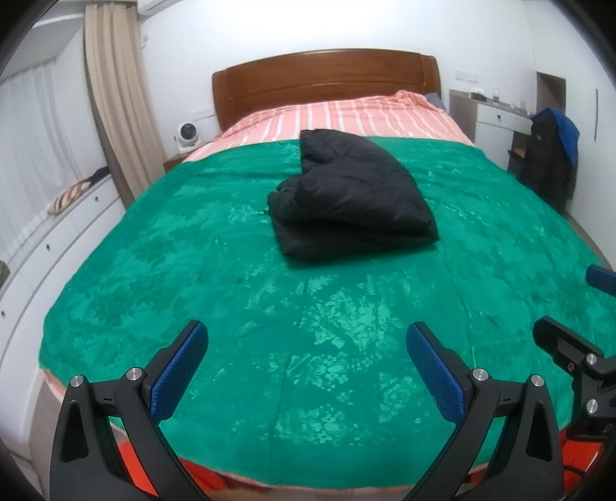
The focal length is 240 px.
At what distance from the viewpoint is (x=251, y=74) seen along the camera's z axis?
1.454 metres

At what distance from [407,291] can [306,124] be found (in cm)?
129.8

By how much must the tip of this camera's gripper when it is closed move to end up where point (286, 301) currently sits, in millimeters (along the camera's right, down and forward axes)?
(-29, 36, 221)

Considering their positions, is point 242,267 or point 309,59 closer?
point 242,267

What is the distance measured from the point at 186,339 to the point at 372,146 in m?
0.509

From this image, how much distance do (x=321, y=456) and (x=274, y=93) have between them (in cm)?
200.2

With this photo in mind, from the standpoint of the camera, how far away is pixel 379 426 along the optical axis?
20.0cm

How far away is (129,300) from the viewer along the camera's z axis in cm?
38.5

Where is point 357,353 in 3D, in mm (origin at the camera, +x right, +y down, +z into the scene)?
(63, 123, 274)

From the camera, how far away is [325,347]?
288 mm

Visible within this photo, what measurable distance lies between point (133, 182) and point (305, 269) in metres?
1.964

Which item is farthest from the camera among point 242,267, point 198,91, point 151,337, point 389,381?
point 198,91

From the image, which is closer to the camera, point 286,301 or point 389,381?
point 389,381

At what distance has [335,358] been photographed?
0.273 m

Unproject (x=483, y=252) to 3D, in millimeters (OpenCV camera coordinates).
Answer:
(339, -4, 364)

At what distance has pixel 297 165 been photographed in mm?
776

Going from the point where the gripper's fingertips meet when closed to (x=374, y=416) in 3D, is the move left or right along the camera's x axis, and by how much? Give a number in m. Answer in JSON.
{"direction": "right", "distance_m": 0.076}

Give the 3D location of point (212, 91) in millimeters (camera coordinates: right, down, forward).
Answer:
(-809, -1402, 1589)

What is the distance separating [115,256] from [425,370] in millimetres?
734

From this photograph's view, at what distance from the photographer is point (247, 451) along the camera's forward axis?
0.620 feet

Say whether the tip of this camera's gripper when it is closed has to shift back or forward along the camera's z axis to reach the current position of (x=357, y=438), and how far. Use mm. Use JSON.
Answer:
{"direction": "forward", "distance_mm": 62}

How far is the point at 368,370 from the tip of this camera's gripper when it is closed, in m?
0.177

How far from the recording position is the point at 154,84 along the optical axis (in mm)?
1496

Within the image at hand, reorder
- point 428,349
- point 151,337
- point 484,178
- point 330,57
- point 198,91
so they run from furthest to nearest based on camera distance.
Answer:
point 198,91 > point 330,57 > point 484,178 > point 151,337 > point 428,349

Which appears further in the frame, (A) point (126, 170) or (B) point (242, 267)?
(A) point (126, 170)

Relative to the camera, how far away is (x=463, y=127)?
4.478ft

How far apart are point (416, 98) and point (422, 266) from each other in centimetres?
161.8
